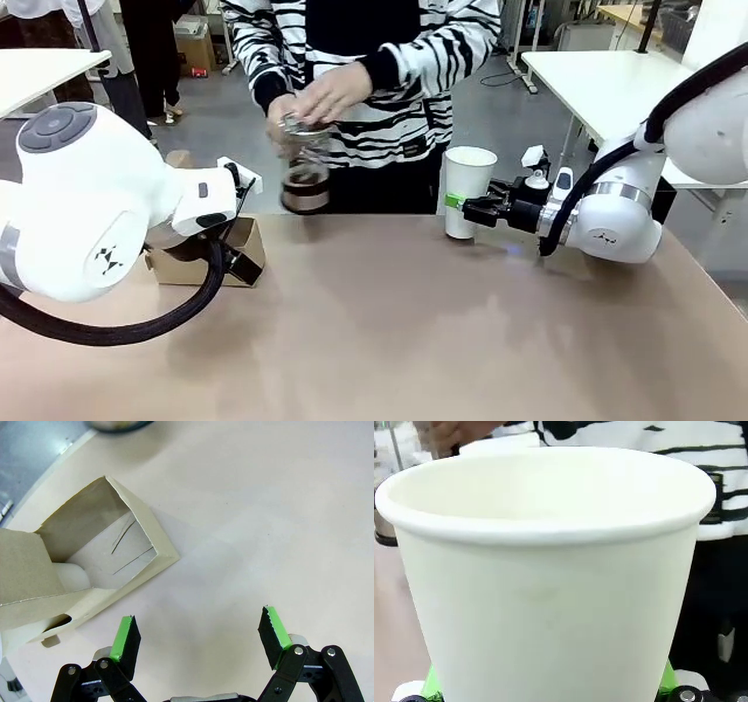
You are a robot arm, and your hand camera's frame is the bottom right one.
Q: Range to the cup at (553,592), in mm?
A: 67 millimeters
Q: dist the spot at pixel (408,605) to the cup at (553,592), in mm?
A: 359 millimeters
Q: Which sits in front relative to the camera, the spot at pixel (577,694) or the spot at pixel (408,605)?
A: the spot at pixel (577,694)
Q: What's the distance between the spot at pixel (534,666) and the spot at pixel (577,694), in mm?
A: 13 millimeters
Q: How far is the spot at pixel (566,681) from me, looking through this camera, in mm?
A: 78 millimeters
